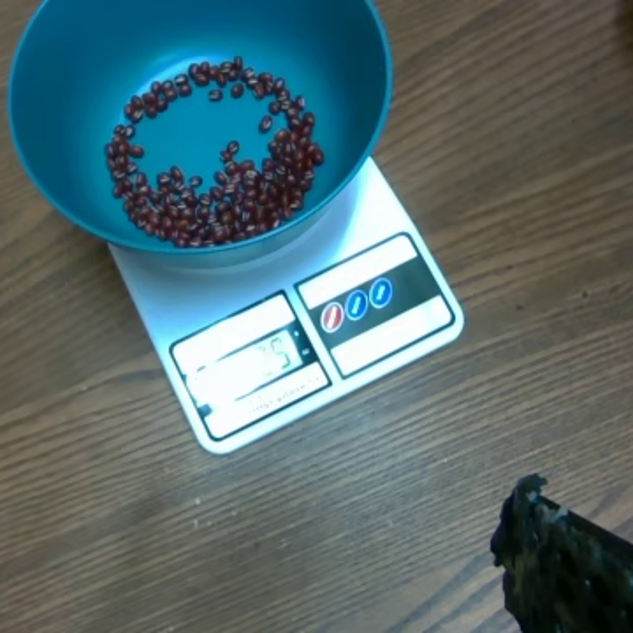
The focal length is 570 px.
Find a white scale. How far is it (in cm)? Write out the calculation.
Location: (282, 327)
Edges: (158, 355), (421, 236)
Apparent size = √((421 - 158)² + (355 - 236)²) = 289 px
True size ≈ 15.2 cm
Depth = focal length × true size / apparent size = 570 × 15.2 / 289 = 30.0 cm
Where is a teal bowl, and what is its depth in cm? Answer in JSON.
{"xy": [102, 46], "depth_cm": 28.9}
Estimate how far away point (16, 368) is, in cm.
32.2
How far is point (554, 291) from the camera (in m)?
0.31
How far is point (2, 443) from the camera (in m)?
0.31
